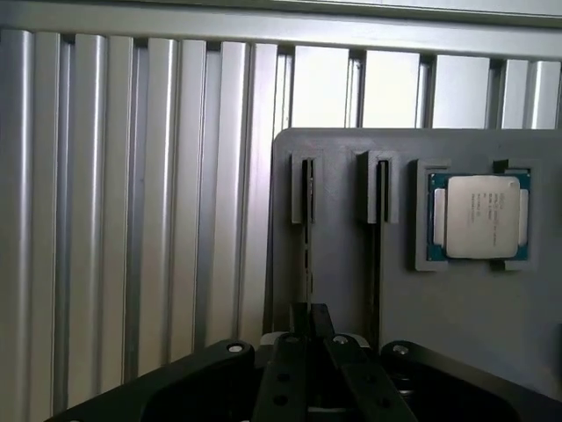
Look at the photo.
<question>How much distance separates the camera from the surface at (489, 138)?</question>
<answer>187 mm</answer>
<question>Taking the surface at (149, 379) as the closer one, how much farther is the surface at (452, 310)?</question>
<answer>105 mm</answer>
<question>At what distance from the camera does the surface at (219, 195) appear?</question>
<answer>194 mm</answer>
<question>Give me the direct distance from the surface at (452, 310) to the surface at (106, 216).</question>
<answer>200 mm</answer>
